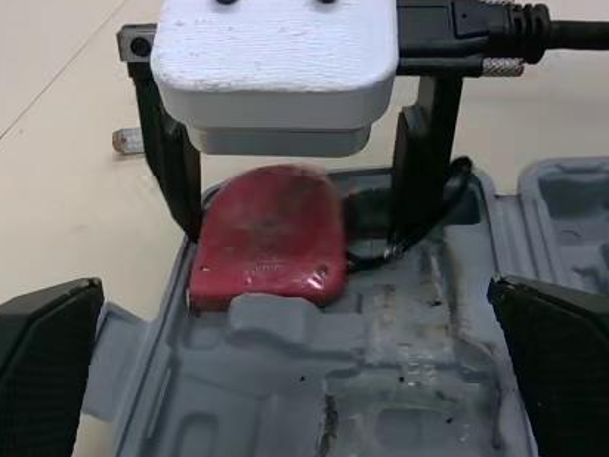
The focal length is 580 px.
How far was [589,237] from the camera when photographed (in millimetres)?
215

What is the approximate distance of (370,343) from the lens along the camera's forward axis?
7.81 inches

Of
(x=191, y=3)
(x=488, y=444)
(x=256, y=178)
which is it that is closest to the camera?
(x=191, y=3)

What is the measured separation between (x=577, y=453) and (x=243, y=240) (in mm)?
156

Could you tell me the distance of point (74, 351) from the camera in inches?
3.35

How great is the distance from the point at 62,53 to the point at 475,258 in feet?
1.299

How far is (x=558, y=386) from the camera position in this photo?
3.28 inches

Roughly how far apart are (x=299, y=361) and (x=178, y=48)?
0.396ft

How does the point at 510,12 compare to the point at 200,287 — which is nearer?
the point at 510,12

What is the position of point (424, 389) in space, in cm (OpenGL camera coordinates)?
(3.7, -5.0, -18.3)

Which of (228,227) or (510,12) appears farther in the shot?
(228,227)

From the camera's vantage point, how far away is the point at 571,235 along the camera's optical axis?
0.708ft

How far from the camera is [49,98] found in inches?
16.13

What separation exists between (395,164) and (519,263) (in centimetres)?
5.5

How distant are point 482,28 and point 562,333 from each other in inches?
3.45

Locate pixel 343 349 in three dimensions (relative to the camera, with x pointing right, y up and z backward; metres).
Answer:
(0.013, -0.040, -0.193)

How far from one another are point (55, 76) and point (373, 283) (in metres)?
0.340

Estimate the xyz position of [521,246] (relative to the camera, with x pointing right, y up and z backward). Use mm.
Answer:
(76, -6, -212)

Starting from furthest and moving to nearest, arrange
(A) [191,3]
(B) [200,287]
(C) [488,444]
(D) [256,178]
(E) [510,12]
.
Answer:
(D) [256,178], (B) [200,287], (C) [488,444], (E) [510,12], (A) [191,3]

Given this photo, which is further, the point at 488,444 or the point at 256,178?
the point at 256,178

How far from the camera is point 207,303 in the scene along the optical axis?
0.683 feet

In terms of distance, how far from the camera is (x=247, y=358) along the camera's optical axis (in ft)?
0.653

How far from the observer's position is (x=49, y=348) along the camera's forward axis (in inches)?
2.92
